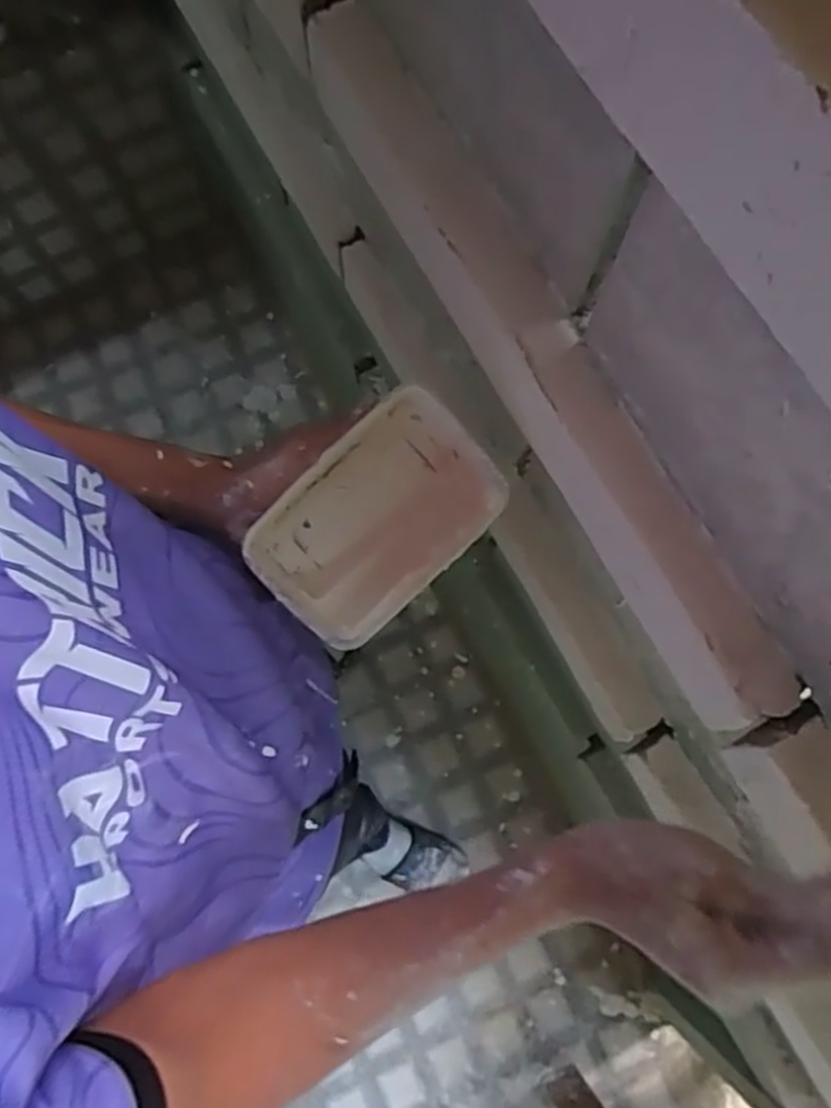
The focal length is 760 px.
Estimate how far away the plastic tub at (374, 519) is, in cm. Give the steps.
Edges: (281, 603), (468, 433)
Actual size ≈ 17.8 cm
Size in the image = √((468 − 281)² + (603 − 433)²) = 253 px
Depth = focal length × actual size / size in the image = 760 × 17.8 / 253 = 53.5 cm
